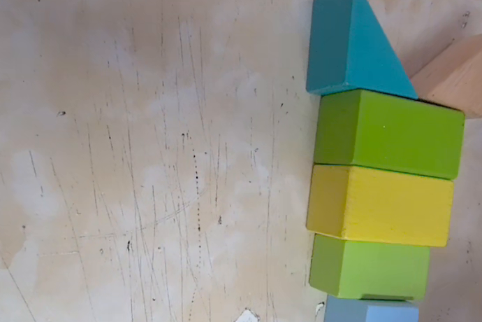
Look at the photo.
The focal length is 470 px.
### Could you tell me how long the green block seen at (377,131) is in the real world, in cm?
6.8cm.

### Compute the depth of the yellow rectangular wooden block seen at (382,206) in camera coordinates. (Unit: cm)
20.4cm.

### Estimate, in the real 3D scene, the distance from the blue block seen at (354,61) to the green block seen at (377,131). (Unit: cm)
2.9cm.

